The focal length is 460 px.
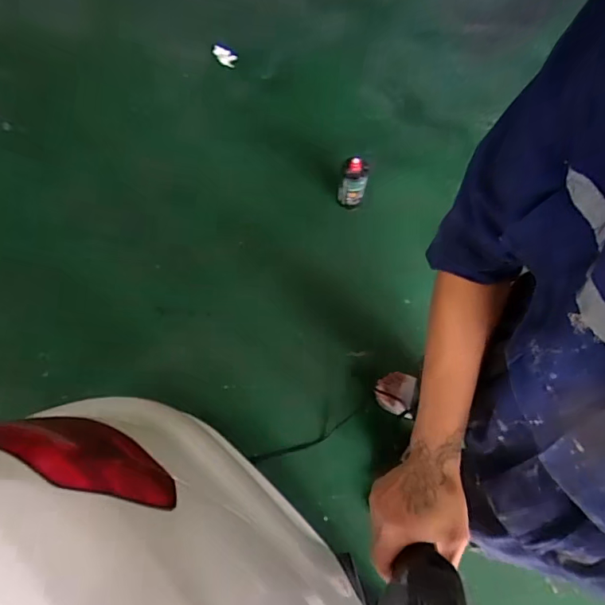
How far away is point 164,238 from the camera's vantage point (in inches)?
60.83

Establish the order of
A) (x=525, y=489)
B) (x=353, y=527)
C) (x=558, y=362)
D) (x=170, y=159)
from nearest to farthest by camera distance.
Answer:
(x=558, y=362), (x=525, y=489), (x=353, y=527), (x=170, y=159)

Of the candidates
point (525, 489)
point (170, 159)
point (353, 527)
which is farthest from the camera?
point (170, 159)

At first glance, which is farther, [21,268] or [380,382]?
[21,268]

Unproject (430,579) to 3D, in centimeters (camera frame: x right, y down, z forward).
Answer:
(11.5, 24.8, 41.3)

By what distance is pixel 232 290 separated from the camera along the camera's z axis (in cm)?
149.4

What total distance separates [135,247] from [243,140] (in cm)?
51.7

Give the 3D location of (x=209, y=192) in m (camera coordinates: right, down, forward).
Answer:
(-0.313, -0.373, 1.556)

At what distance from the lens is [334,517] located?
1327 mm

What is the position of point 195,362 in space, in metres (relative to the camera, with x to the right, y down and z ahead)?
(-0.330, 0.185, 1.421)

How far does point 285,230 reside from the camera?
155.0 cm

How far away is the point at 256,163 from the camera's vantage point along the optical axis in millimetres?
1532

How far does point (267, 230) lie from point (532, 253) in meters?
1.277

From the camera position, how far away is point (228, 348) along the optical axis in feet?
4.697

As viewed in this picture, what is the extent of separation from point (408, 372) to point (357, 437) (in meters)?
0.247

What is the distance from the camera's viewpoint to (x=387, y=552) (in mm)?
449

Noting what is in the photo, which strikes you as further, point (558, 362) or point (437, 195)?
point (437, 195)

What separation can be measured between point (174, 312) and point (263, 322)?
12.09 inches

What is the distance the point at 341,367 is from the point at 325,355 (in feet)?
0.202

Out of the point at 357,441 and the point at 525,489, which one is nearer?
the point at 525,489

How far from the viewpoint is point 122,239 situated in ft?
5.208

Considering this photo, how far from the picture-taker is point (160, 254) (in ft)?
5.099

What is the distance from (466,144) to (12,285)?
1667 millimetres
